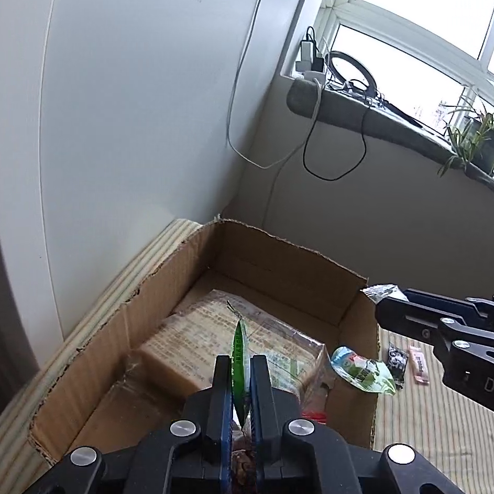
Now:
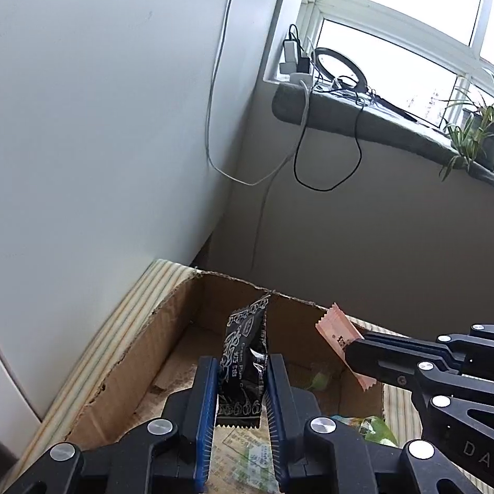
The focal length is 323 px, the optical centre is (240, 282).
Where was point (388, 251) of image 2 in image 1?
[386, 241]
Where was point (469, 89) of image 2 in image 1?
[474, 99]
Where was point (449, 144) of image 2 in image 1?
[449, 147]
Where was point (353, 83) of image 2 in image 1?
[363, 87]
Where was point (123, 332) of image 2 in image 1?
[147, 271]
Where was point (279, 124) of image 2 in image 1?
[292, 116]
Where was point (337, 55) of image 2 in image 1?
[349, 59]
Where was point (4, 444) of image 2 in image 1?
[33, 351]
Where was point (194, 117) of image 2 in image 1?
[221, 97]
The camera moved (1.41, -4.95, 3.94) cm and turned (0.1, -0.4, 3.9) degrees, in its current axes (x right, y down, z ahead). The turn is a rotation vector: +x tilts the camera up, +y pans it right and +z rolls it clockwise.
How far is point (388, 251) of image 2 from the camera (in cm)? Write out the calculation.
In image 1: (386, 241)
Lens distortion: too large to triangulate
Depth ≈ 68.2 cm
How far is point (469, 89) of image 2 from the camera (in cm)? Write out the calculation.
In image 1: (474, 99)
Lens distortion: too large to triangulate
Depth ≈ 93.6 cm
